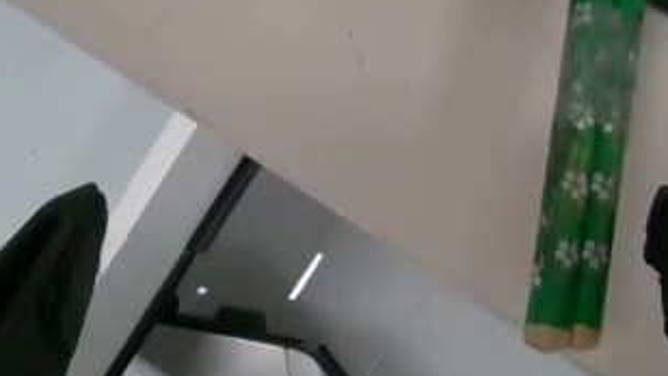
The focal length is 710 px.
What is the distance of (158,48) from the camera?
0.171 metres

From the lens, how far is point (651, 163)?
0.157 meters

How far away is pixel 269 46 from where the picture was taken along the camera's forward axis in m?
0.168

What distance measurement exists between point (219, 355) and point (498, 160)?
1.923 feet

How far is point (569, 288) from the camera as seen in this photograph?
123 mm

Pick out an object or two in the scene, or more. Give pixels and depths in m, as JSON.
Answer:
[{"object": "chopsticks", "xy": [591, 94], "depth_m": 0.128}]

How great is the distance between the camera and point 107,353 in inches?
21.43

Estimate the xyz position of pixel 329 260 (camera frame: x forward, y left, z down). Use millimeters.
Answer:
(924, 8, 97)

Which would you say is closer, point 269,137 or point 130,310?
point 269,137

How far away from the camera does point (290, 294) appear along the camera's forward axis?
0.932 meters

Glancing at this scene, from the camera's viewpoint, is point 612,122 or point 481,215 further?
point 481,215

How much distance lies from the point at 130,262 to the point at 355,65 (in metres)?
0.350

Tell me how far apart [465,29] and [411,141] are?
29mm

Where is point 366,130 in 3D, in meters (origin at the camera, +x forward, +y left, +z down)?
(0.164, -0.007, -0.013)

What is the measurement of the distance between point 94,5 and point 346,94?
0.066 metres

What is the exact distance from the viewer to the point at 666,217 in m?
0.121

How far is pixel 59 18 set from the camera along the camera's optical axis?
0.573 feet
